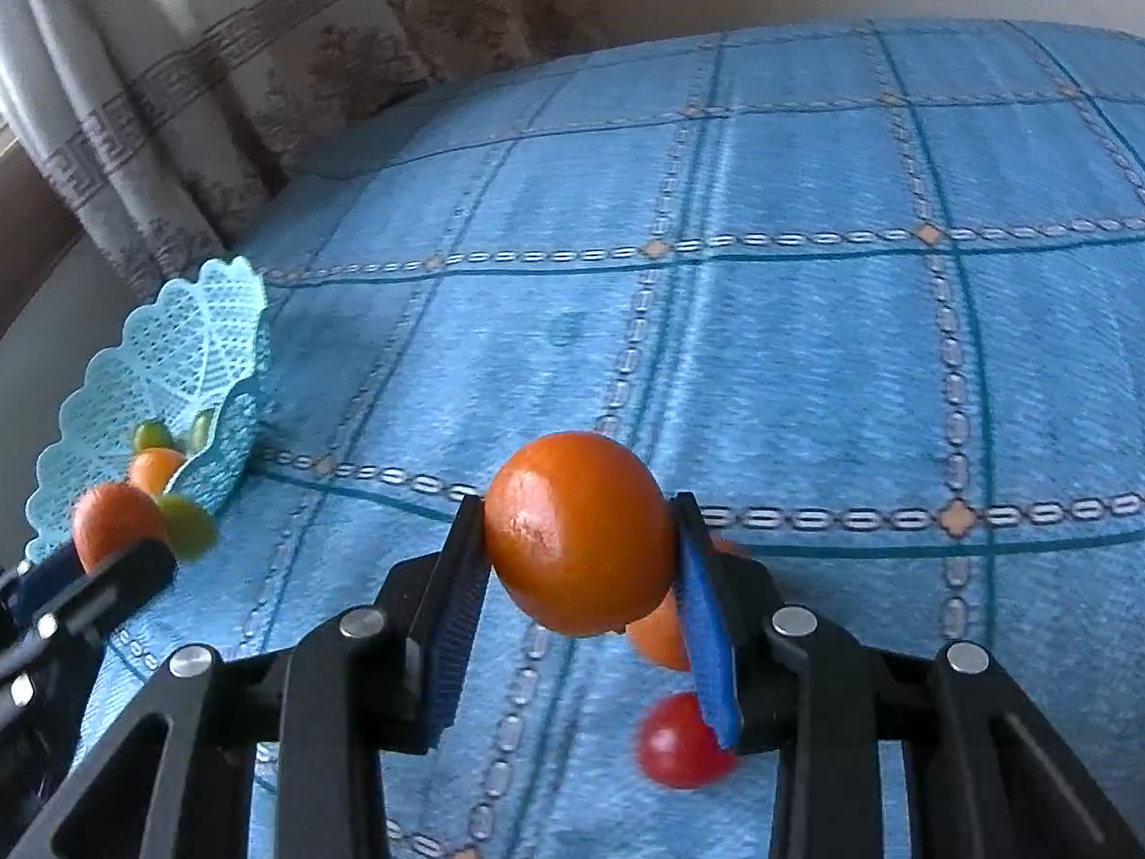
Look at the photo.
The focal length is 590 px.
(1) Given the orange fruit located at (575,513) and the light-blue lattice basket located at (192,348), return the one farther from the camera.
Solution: light-blue lattice basket
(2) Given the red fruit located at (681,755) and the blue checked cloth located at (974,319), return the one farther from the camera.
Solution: blue checked cloth
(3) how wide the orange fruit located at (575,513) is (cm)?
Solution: 3.4
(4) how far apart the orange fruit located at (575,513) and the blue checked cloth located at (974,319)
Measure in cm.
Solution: 17.9
